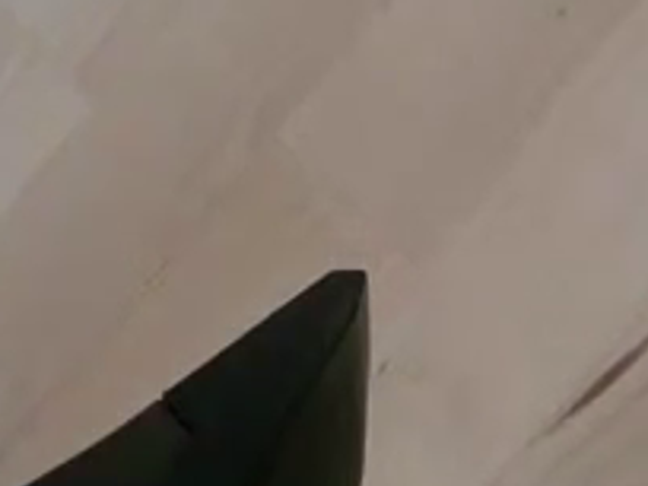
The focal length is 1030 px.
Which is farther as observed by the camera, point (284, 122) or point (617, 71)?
point (284, 122)

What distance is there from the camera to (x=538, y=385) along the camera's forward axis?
0.215 meters

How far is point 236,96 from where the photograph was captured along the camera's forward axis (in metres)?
0.259

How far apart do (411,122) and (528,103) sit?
1.11 inches

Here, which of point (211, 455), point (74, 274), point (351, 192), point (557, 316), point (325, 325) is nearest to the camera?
point (211, 455)

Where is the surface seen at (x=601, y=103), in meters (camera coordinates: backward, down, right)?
(-0.219, -0.031, 0.061)

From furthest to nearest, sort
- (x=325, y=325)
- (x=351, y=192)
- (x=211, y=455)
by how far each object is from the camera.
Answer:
1. (x=351, y=192)
2. (x=325, y=325)
3. (x=211, y=455)

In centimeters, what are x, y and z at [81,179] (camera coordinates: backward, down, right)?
(-27.4, -1.7, -6.2)

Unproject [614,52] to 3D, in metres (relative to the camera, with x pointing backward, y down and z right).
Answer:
(-0.220, -0.042, 0.064)

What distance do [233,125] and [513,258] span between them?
8.0cm

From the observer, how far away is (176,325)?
255 millimetres

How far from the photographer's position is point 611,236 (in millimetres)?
214

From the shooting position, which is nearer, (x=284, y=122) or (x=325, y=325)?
(x=325, y=325)

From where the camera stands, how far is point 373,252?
0.236 meters

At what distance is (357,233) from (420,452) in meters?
0.051

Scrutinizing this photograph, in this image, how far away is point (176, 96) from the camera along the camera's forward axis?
0.266 metres

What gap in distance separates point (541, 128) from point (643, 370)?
5.7cm

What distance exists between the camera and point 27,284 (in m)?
0.275

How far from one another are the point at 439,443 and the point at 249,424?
156 millimetres

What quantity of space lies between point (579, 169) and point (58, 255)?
13.5 cm

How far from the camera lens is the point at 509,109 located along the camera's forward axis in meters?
0.228

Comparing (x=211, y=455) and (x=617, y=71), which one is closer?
(x=211, y=455)

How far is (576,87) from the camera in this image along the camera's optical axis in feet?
0.729
